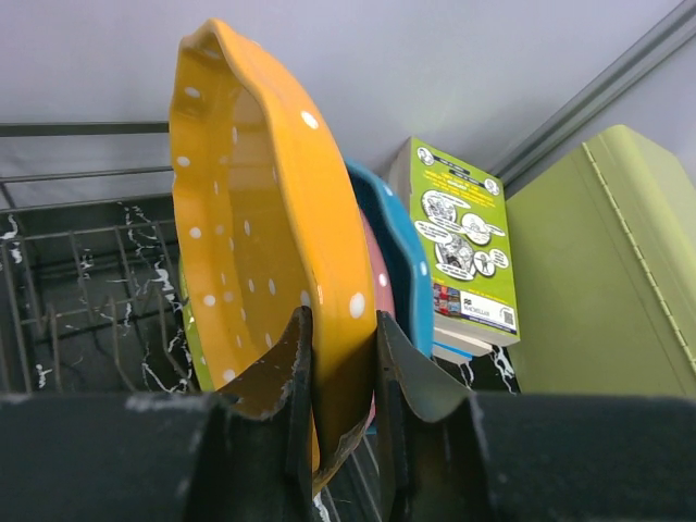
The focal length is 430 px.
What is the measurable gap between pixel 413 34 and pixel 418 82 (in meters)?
0.059

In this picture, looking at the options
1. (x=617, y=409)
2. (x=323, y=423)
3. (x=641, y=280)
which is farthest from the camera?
(x=641, y=280)

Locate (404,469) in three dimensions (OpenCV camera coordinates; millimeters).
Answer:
(9, 36, 76)

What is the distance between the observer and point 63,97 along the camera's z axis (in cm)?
25.4

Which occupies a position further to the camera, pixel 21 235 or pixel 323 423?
pixel 21 235

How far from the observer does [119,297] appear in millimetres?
330

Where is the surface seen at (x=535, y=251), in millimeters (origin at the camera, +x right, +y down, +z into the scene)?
(193, -15, 448)

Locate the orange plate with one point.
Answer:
(272,261)

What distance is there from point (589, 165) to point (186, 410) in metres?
0.440

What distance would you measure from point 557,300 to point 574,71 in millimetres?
251

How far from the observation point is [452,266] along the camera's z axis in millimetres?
400

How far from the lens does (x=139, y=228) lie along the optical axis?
0.359m

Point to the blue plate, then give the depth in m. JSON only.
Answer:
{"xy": [397, 272], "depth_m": 0.219}

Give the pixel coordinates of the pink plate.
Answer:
(377, 285)

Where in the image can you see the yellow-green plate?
[201, 367]

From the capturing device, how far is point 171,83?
0.275 m

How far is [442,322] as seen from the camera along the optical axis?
38.1 centimetres

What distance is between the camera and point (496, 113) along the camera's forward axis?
478 mm

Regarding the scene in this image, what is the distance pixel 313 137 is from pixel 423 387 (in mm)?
77

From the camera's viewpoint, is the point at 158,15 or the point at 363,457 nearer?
the point at 158,15

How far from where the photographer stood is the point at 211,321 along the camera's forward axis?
247 millimetres
